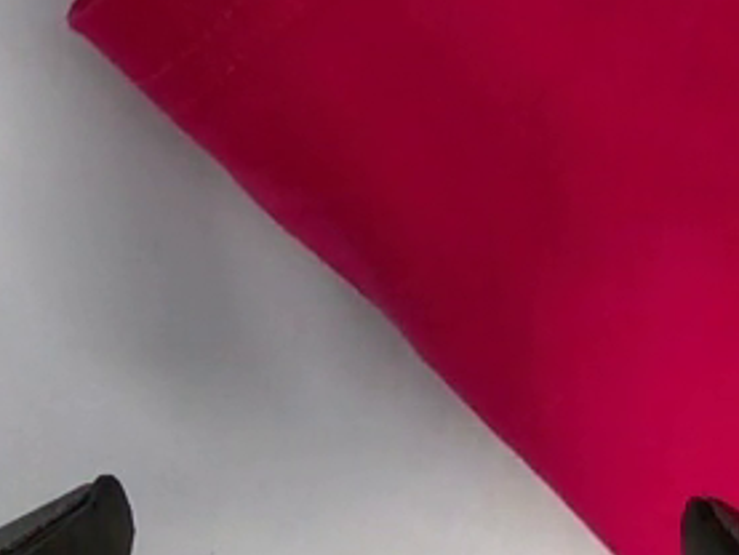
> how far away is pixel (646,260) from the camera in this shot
21.8 cm
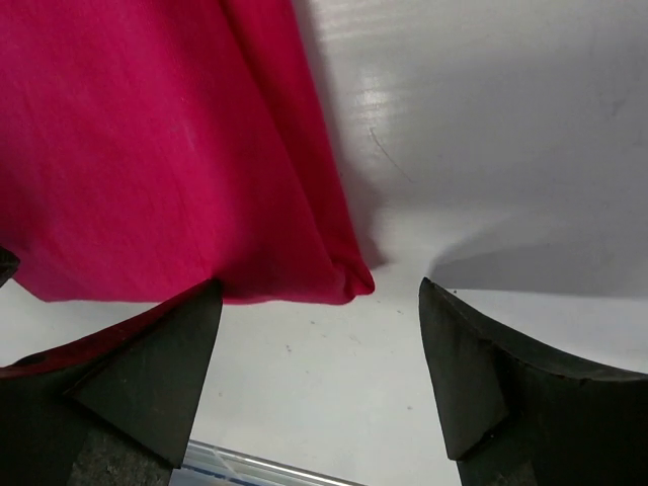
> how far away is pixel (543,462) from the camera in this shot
6.4 cm
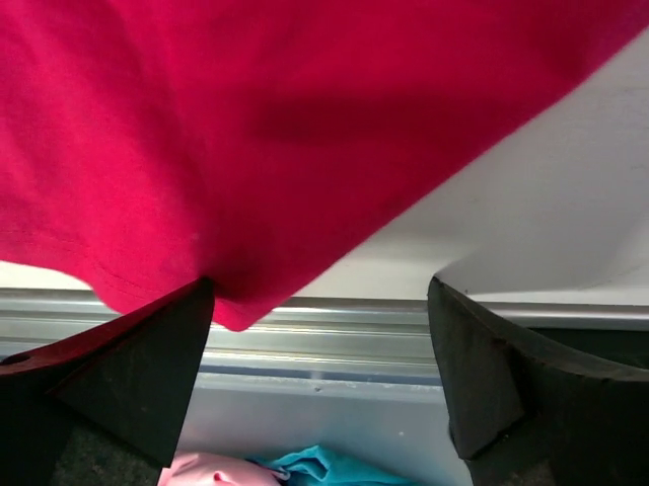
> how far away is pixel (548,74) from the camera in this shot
8.5 cm
